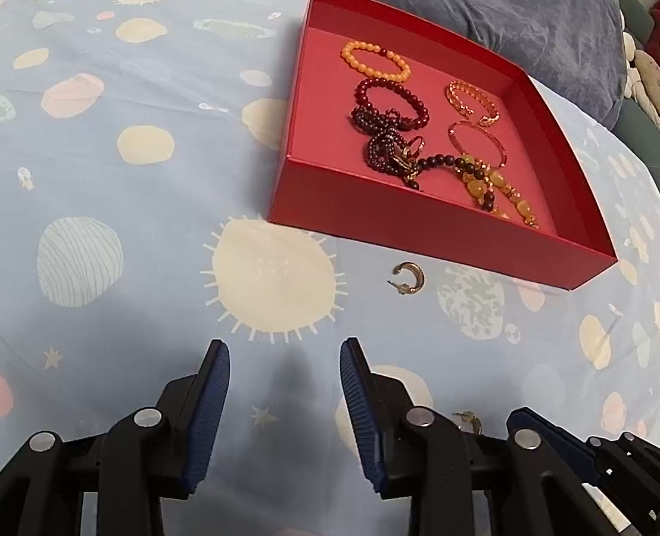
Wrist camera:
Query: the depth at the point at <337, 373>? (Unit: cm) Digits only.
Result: 16.1
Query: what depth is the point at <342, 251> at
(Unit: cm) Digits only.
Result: 19.2
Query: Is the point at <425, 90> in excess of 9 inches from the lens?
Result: Yes.
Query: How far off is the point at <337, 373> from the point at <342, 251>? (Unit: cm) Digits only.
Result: 6.4
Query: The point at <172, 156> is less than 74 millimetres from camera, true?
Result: No.
